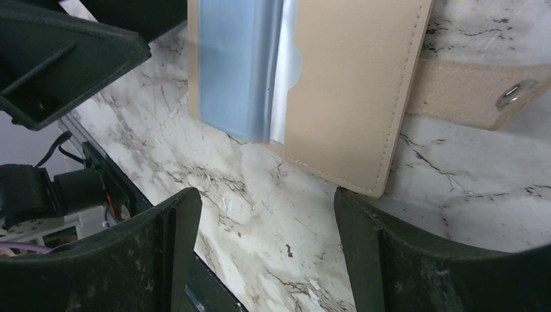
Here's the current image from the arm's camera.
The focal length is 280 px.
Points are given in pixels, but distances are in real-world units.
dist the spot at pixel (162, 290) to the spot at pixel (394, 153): 4.3 in
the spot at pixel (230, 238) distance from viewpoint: 9.4 in
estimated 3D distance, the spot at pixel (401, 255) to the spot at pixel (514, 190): 2.5 in
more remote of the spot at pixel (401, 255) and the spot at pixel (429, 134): the spot at pixel (429, 134)
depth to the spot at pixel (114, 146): 15.5 in
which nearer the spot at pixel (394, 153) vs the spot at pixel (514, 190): the spot at pixel (514, 190)
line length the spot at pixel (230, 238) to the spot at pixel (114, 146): 10.2 in
